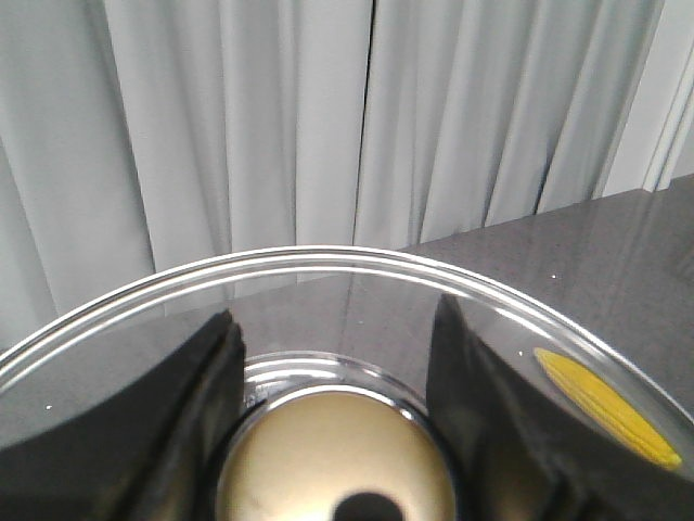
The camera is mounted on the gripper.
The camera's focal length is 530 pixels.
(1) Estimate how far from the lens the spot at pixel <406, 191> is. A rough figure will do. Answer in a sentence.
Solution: The spot at pixel <406, 191> sits about 80 cm away.
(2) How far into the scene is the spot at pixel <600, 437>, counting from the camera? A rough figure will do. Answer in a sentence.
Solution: The depth is 8 cm.
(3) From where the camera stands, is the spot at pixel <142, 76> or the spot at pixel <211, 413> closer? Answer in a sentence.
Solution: The spot at pixel <211, 413> is in front.
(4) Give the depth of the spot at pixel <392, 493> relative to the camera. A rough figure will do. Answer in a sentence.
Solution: The depth is 9 cm.
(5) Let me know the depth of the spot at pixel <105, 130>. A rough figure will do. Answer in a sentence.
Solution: I'd estimate 55 cm.
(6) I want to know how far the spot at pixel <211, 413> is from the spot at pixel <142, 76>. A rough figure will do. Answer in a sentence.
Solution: I get 51 cm.
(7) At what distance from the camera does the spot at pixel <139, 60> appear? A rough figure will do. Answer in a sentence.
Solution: I'd say 52 cm.
